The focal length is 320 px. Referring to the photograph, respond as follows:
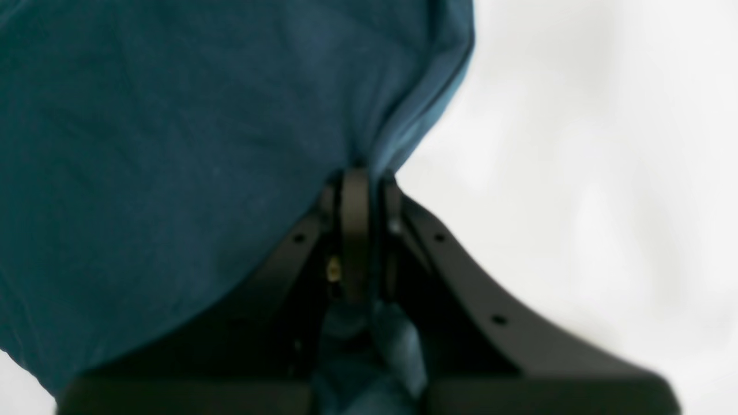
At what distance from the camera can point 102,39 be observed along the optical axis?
0.456ft

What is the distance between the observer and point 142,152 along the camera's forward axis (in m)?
0.14

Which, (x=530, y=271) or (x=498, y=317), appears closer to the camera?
(x=498, y=317)

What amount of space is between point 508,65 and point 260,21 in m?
0.12

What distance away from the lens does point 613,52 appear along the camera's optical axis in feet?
0.49

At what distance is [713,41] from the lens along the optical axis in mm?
140

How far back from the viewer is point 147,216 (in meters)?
0.14

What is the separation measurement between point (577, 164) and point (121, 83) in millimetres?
216

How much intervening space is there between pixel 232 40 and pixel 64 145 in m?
0.09

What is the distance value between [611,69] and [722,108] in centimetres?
4.9

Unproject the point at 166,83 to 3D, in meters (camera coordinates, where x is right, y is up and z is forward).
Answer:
(-0.090, 0.055, 0.140)

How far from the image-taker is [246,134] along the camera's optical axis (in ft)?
0.45

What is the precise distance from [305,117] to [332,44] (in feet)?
0.11

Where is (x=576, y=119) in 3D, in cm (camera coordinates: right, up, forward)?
(10.2, 4.3, 15.4)

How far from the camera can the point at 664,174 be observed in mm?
147

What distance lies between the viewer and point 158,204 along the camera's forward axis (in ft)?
0.45

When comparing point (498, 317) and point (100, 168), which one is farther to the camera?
point (100, 168)

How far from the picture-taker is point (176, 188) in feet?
0.45

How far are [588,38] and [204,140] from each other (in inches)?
7.30

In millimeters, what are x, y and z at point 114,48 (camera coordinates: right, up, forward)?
(-114, 71, 139)
